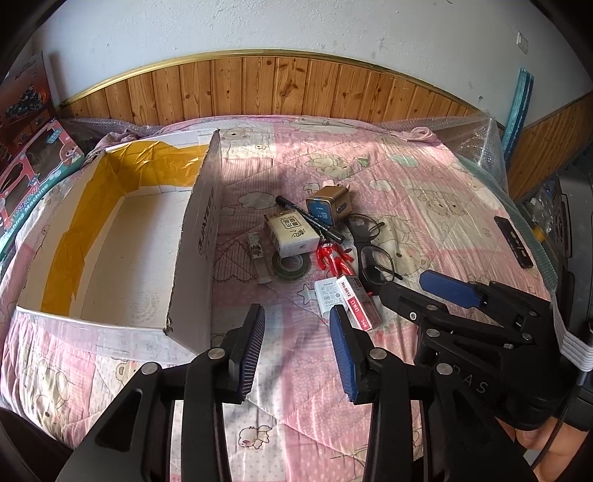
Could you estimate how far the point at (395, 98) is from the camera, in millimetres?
576 mm
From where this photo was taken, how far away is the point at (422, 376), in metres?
0.066 m
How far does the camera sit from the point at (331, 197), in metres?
0.323 m
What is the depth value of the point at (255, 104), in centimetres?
57.0 cm
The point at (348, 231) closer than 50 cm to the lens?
yes
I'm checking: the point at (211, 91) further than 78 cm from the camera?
no
